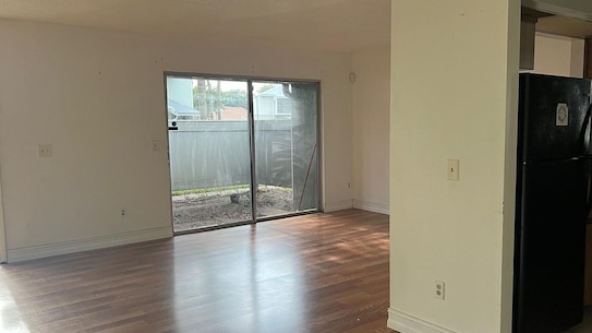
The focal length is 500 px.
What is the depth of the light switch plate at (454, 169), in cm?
290.0
